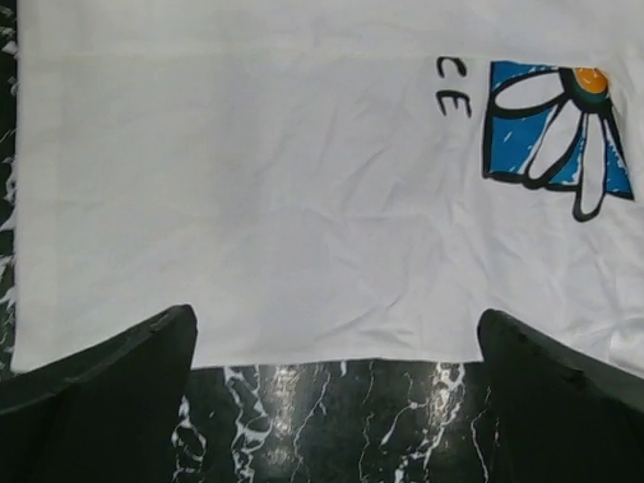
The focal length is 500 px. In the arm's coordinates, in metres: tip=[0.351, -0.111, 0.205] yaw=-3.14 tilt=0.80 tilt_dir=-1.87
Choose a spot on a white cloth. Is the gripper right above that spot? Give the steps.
White cloth: at (246, 149)
Where the gripper would land: (255, 255)
Gap right in the image ~ -0.006 m
Gap up in the image ~ 0.070 m
Image right, in the arm's axes = (cos(yaw), sin(yaw)) = (cos(-3.14), sin(-3.14)) = (-1.000, -0.002)
Image up, in the arm's axes = (-sin(yaw), cos(yaw)) = (0.002, -1.000)
Move = gap right * image right + gap up * image up = -0.006 * (-1.000, -0.002) + 0.070 * (0.002, -1.000) = (0.006, -0.070) m
Target = tip + move = (0.351, -0.111) + (0.006, -0.070) = (0.357, -0.181) m
Distance to move = sqrt(0.006**2 + (-0.070)**2) = 0.070 m
Lined up (within 0.02 m)? 0.070 >= 0.02, so no
